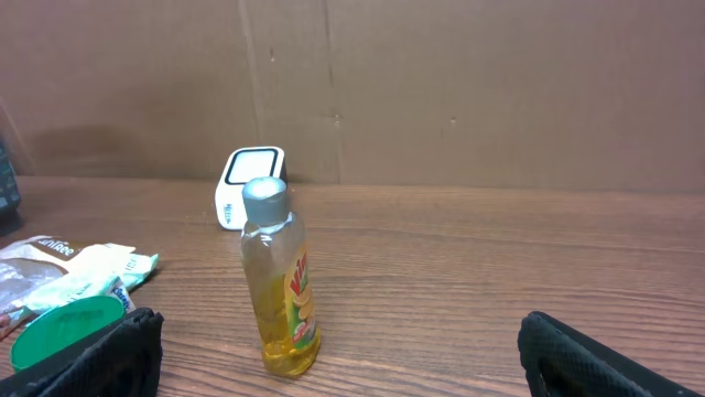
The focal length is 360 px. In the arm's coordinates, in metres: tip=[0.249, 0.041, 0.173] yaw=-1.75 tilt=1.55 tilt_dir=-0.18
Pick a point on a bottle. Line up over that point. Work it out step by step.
Bottle: pixel (280, 280)
Where the gripper would land: below the picture
Gap right in the picture ≈ -0.056 m
Gap up in the picture ≈ 0.133 m
Picture right, in the arm's axes = (cos(yaw), sin(yaw)) = (cos(-1.75), sin(-1.75)) = (-0.178, -0.984)
Picture up, in the arm's axes = (-sin(yaw), cos(yaw)) = (0.984, -0.178)
Move = gap right · picture right + gap up · picture up = -0.056 · (-0.178, -0.984) + 0.133 · (0.984, -0.178) = (0.141, 0.031) m
Target = tip + move = (0.249, 0.041) + (0.141, 0.031) = (0.390, 0.072) m
Distance to move = √(0.141² + 0.031²) = 0.144 m
Already lined up (within 0.02 m)? 0.144 ≥ 0.02, so no
